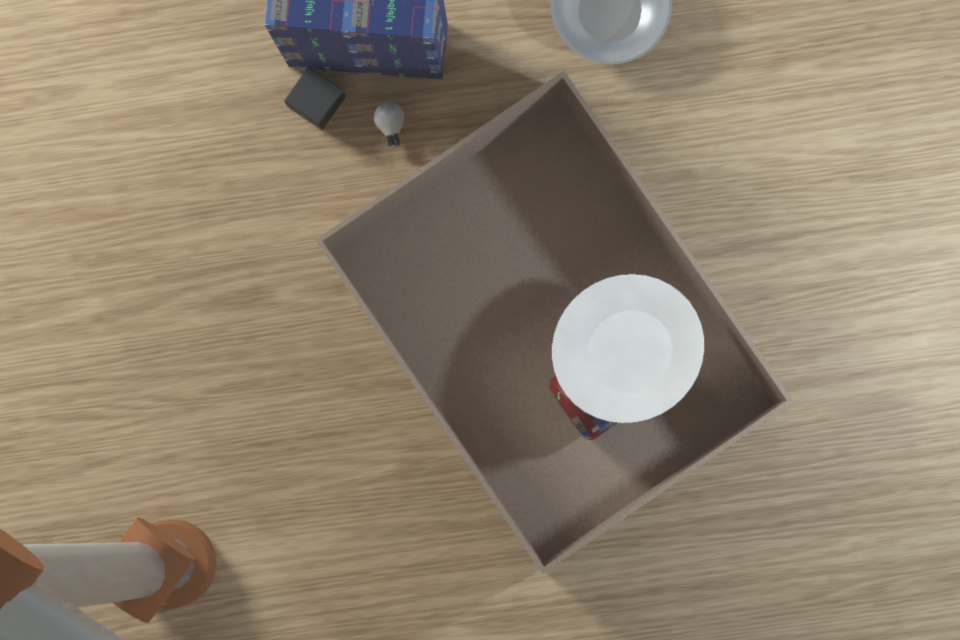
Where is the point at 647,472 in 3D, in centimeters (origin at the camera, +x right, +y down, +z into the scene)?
(17.3, 15.8, 237.1)

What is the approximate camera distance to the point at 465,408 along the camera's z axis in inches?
93.68

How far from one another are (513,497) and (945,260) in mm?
512

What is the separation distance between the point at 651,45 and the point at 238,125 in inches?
17.32

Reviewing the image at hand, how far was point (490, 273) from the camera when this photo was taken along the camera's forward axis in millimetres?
2389

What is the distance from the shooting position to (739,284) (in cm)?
238.5

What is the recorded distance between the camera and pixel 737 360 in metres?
2.377

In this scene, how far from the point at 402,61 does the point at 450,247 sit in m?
0.205

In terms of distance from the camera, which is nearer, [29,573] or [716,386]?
[29,573]

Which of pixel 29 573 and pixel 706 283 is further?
pixel 706 283

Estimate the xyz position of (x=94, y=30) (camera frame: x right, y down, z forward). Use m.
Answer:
(-0.407, -0.306, 2.419)

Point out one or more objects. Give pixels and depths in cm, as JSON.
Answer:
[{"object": "box", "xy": [361, 35], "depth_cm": 219.8}, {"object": "bulb", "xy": [390, 122], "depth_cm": 237.6}]

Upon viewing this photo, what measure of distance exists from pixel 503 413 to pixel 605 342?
0.144 metres

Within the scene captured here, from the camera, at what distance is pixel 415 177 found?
228.0 cm

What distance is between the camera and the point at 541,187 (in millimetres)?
2394

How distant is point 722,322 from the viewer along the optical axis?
2.341 metres

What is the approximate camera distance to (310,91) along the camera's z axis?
7.759ft
